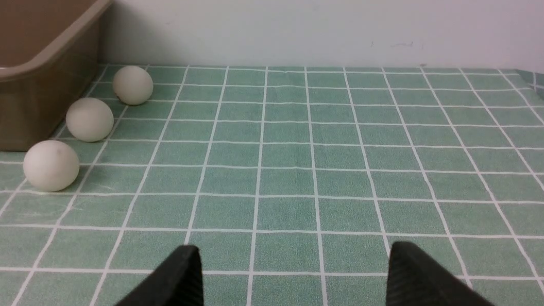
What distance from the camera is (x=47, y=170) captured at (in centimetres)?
36.1

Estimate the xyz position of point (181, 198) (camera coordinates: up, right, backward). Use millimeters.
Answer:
(-36, -73, -374)

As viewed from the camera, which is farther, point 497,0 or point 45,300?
point 497,0

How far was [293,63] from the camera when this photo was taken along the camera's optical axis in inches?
23.35

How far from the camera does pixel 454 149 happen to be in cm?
44.1

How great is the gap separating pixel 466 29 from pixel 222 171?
0.365 meters

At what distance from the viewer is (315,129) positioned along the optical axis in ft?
1.538

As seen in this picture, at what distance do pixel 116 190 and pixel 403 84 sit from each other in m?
0.352

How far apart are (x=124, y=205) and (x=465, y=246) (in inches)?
10.14

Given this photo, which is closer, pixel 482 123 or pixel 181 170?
pixel 181 170

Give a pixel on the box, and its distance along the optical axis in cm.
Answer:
(19, 73), 35.6 cm

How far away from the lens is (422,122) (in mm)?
482

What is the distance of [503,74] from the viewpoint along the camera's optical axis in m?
0.582

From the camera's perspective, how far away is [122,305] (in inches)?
3.46

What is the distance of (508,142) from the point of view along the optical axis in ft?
1.482

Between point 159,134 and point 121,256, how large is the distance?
0.161 meters

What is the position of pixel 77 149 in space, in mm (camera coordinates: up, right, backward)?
(3, -177, -430)

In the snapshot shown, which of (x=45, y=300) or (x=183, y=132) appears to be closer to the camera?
(x=45, y=300)
